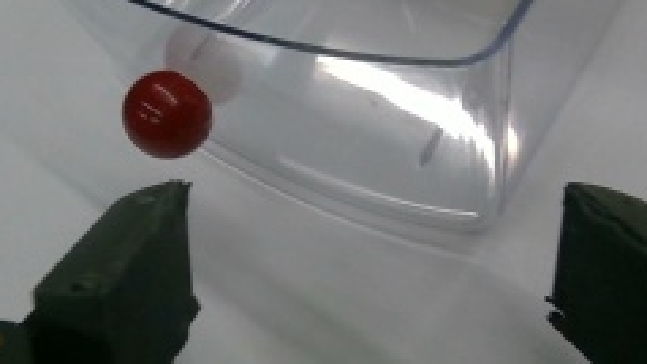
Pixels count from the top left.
Prompt: Does the red knob at column 167, row 112 surpass 40 mm in width?
Response: no

Prompt: Depth estimate for the red knob at column 167, row 112, please. Measure in millimetres.
Response: approximately 111 mm

